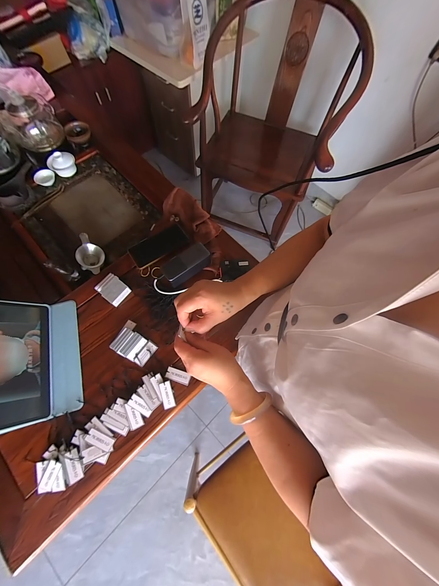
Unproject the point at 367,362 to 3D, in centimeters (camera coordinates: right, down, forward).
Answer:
(11.6, 5.5, 17.2)

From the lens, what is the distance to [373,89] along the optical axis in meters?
1.00

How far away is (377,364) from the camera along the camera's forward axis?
16.7cm

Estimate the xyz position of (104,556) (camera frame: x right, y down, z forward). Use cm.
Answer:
(-55.0, 125.6, 101.2)

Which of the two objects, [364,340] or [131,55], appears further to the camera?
[131,55]

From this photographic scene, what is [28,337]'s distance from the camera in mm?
513

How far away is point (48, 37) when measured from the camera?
3.698ft

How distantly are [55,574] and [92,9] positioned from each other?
2872 millimetres

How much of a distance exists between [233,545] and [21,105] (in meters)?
1.49

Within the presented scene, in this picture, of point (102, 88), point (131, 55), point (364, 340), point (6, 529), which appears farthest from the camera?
point (102, 88)

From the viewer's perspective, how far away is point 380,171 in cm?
26.9

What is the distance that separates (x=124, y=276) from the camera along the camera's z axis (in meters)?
0.61

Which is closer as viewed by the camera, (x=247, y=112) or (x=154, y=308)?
(x=154, y=308)

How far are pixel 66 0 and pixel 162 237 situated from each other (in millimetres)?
1487

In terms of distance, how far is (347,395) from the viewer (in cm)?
17.3

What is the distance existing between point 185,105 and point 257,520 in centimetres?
182.3

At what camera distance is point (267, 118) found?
49.61 inches

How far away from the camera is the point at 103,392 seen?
0.50 metres

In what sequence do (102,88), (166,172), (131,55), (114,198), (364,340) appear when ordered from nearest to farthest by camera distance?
(364,340) → (114,198) → (131,55) → (102,88) → (166,172)

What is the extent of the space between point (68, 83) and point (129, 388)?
176.6 centimetres

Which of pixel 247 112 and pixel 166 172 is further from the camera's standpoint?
pixel 166 172

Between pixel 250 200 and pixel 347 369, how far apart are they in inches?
65.43

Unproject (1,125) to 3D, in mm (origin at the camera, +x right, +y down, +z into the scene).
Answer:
(-739, -565, 745)
